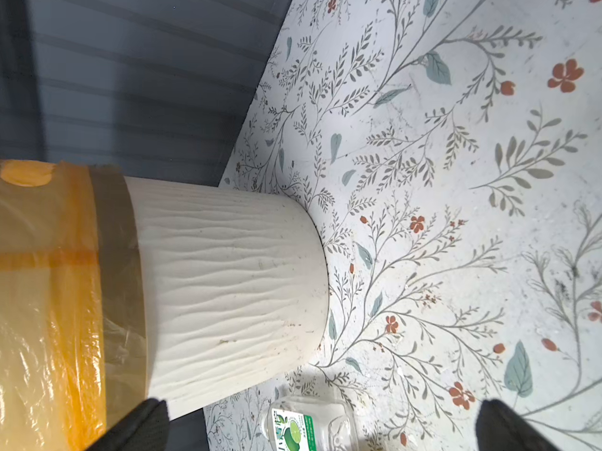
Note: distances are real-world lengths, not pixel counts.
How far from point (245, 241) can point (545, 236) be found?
9.52 inches

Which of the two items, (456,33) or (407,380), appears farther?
(407,380)

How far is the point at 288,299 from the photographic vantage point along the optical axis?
1.072ft

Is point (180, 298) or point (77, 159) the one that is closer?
point (180, 298)

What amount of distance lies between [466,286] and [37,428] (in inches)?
11.94

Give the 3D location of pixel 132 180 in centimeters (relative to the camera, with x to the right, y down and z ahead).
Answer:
(-15.8, -3.9, 31.6)

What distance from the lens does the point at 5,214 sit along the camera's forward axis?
0.745ft

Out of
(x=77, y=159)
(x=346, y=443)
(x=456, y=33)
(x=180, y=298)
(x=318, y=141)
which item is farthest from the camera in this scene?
(x=77, y=159)

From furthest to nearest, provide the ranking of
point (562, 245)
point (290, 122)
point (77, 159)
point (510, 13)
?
point (77, 159) > point (290, 122) > point (510, 13) > point (562, 245)

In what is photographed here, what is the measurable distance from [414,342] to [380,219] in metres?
0.105

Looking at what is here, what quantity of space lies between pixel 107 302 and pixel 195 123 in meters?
0.402

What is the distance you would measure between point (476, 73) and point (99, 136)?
0.542m

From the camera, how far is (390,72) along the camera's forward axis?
0.283m

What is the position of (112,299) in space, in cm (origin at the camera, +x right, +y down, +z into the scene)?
(-13.2, 4.9, 23.5)

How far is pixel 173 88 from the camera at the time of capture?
50.8 cm

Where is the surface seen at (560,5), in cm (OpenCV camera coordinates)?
(14.9, -11.7, 17.5)

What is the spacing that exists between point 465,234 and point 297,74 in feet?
0.955

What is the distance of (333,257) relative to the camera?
35.5 cm

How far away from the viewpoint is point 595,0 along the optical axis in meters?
0.162

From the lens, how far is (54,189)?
258 mm

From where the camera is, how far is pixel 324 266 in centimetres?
36.1

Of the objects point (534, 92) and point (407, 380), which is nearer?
point (534, 92)

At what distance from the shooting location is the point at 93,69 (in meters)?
0.452
